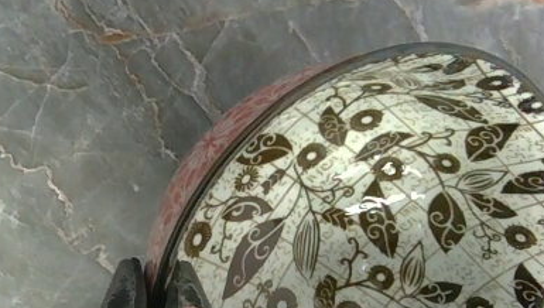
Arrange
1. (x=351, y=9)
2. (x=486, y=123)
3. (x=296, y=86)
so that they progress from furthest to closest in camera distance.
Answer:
(x=351, y=9)
(x=486, y=123)
(x=296, y=86)

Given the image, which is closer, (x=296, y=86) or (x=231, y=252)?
(x=296, y=86)

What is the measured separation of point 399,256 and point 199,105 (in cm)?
7.9

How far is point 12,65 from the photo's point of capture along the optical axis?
16.6 cm

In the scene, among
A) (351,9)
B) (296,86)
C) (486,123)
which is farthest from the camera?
(351,9)

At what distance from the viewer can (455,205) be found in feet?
0.620

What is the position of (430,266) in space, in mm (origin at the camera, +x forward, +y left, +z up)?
(194, -47, -34)

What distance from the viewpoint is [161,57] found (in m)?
0.188

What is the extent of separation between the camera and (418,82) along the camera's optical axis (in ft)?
0.538

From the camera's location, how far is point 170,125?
19.7 cm

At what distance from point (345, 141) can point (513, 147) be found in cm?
4.3

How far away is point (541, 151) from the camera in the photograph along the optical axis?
170mm

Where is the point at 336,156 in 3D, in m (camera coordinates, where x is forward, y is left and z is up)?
(0.186, -0.018, -0.001)

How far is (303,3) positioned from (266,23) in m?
0.014

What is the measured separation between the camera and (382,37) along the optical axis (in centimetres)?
22.8

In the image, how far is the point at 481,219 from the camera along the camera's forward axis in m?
0.186

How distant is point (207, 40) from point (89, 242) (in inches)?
2.99

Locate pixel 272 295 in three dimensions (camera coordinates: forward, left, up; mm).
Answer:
(190, 0, -44)

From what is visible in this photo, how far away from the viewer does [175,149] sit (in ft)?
0.658

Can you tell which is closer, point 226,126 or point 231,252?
point 226,126

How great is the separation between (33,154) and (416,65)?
11.0cm

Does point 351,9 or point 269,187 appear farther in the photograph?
point 351,9
